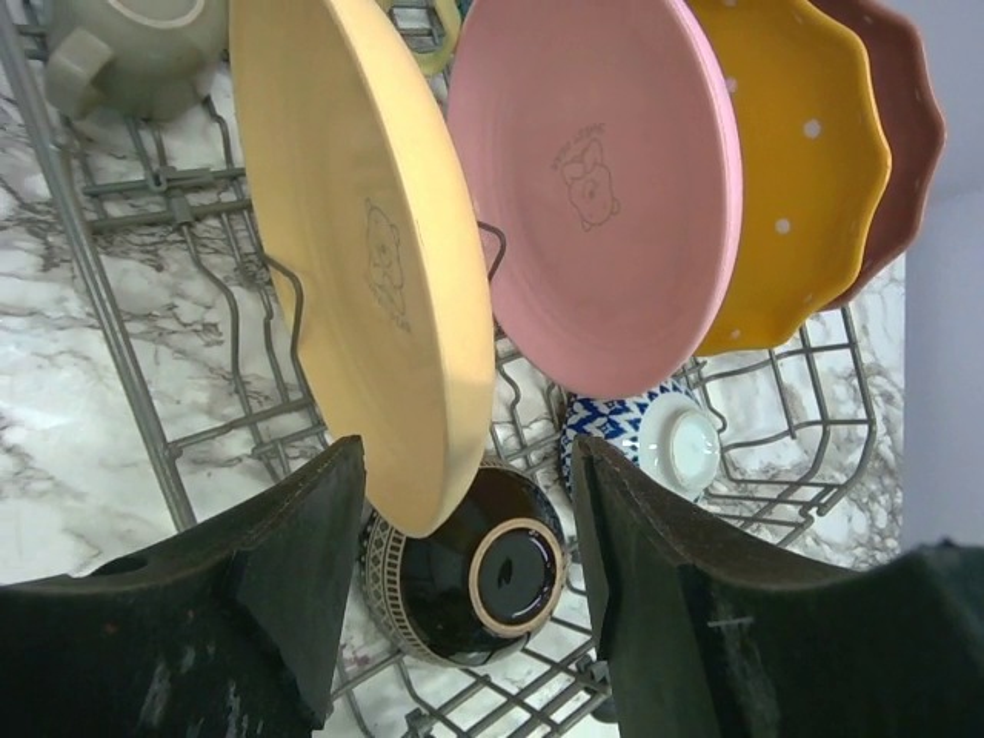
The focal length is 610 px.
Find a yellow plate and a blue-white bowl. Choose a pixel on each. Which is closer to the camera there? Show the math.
Yellow plate: at (815, 146), depth ≈ 28.4 cm
Blue-white bowl: at (661, 429), depth ≈ 35.6 cm
Compare the depths: 28.4 < 35.6
Closer to the camera: yellow plate
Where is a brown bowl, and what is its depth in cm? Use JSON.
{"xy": [910, 114], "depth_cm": 29.3}
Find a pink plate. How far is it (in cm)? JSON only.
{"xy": [592, 116], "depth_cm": 26.6}
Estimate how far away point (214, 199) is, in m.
0.290
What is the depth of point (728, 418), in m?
0.484
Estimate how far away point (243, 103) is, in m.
0.249
